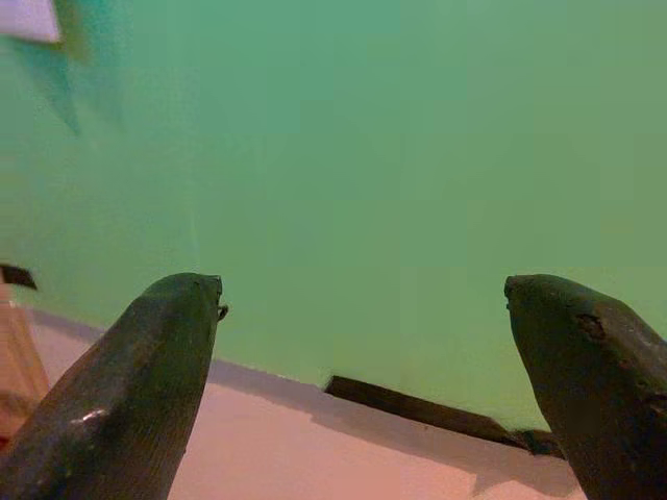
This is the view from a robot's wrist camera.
Which would the camera see as farther away: the point at (514, 40) or the point at (191, 58)?
=> That's the point at (191, 58).
How far is the point at (406, 201) from where the picture was taken in millimetres?
=> The point at (406, 201) sits about 215 millimetres away.
How far off is the point at (624, 435) from whoever took this picture in millimetres?
=> 63 millimetres from the camera.
how far away is the point at (206, 194) from the camera in this shot
(in millimetres)
=> 239 millimetres or so.
the camera and the point at (650, 76) less than 410 millimetres apart?
=> yes
the point at (364, 443) further than 180 millimetres from cam
=> yes
